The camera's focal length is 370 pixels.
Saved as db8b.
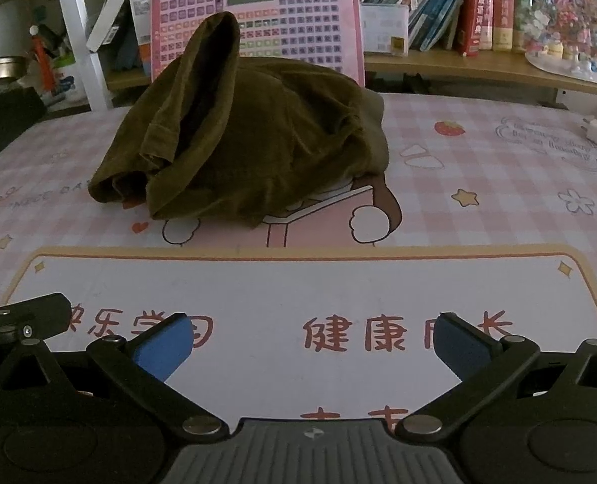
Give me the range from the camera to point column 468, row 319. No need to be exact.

Around 222 mm.

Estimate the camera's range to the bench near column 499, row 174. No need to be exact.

Around 333 mm.

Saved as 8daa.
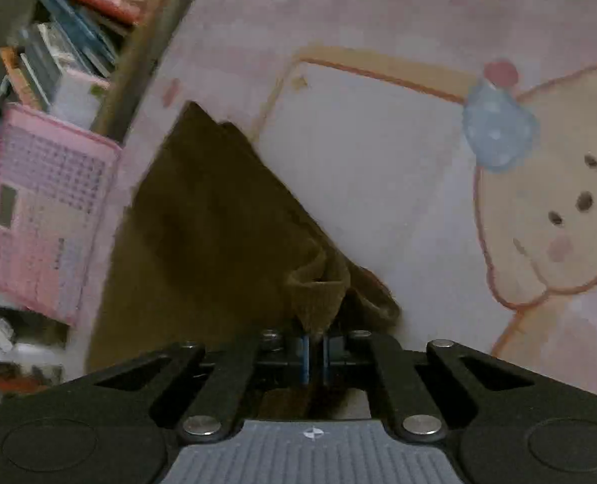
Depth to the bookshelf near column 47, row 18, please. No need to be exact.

Around 400 mm.

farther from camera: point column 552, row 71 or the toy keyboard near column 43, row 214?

The toy keyboard near column 43, row 214.

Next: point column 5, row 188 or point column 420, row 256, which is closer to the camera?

Point column 420, row 256.

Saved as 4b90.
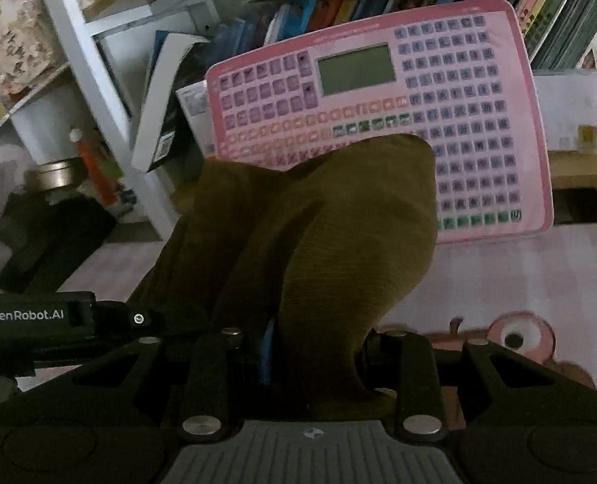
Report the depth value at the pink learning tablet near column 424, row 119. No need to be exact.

Around 292 mm.

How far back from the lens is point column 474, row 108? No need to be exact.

Around 274 mm.

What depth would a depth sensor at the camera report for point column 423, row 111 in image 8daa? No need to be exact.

Around 149 mm.

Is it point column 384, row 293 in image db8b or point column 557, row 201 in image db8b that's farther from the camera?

Point column 557, row 201 in image db8b.

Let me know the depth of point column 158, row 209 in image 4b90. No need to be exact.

Around 473 mm.

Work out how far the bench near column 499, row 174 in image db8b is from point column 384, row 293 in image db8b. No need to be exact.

Around 196 mm.

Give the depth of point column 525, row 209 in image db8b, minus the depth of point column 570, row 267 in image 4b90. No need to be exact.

55 mm.

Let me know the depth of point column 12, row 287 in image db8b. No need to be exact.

Around 274 mm.

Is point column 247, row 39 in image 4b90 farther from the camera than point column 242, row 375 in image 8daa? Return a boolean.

True

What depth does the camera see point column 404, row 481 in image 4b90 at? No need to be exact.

Around 45 mm.

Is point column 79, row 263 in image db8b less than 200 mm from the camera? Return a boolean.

False

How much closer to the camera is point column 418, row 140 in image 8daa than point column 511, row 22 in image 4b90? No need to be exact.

92 mm.

